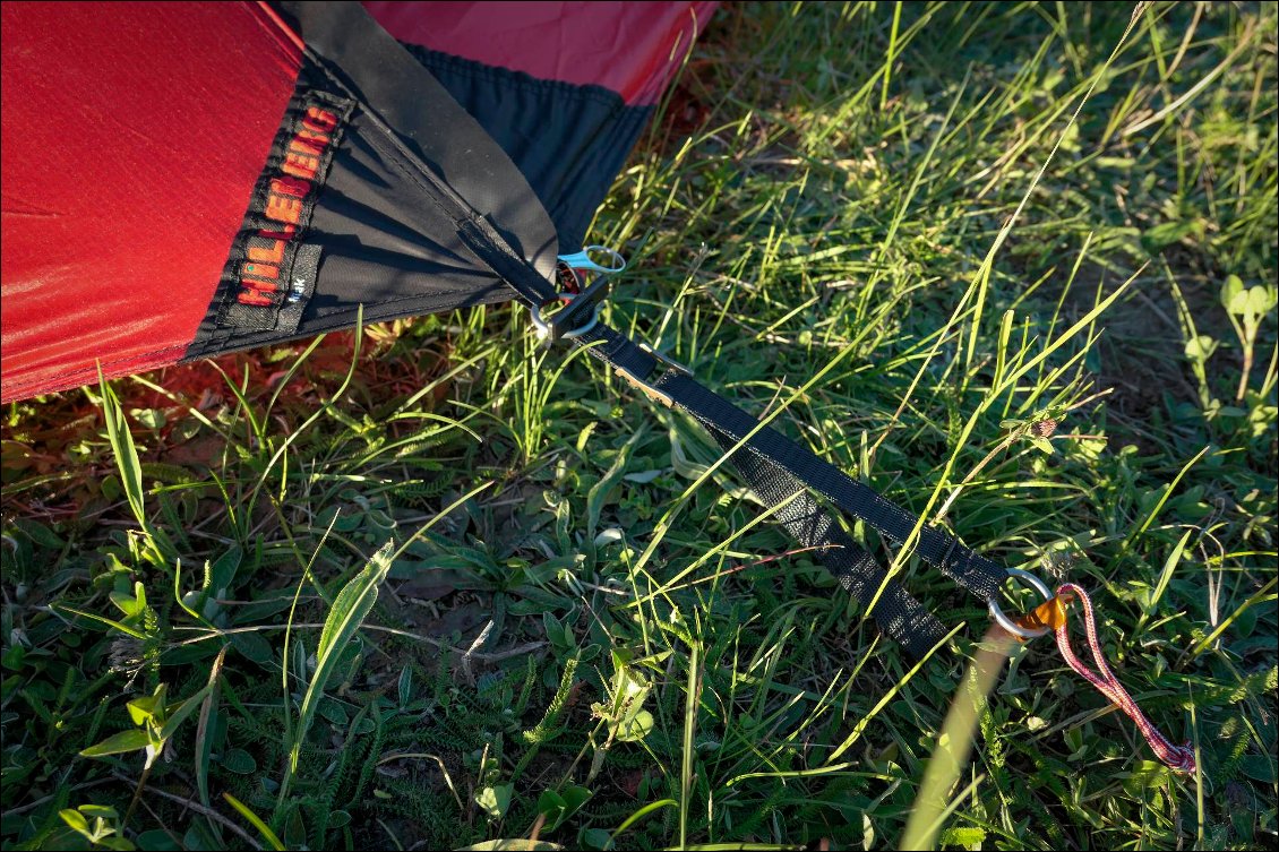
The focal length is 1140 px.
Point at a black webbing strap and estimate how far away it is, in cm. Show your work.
Position in the image: (795, 462)
Edge pixels: (583, 335), (997, 585)
Size in pixels = sqrt((997 - 583)**2 + (585 - 335)**2) = 484 px
True size ~ 25.3 cm
Distance from the camera = focal length * true size / size in pixels = 1140 * 25.3 / 484 = 59.6 cm
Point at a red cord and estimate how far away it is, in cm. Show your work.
Position in the image: (1113, 683)
Edge pixels: (1056, 590), (1181, 772)
Size in pixels = sqrt((1181 - 1056)**2 + (772 - 590)**2) = 221 px
True size ~ 10.4 cm
Distance from the camera = focal length * true size / size in pixels = 1140 * 10.4 / 221 = 53.6 cm
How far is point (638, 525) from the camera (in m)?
0.63
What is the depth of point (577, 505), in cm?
63.5
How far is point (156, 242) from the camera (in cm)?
59.4
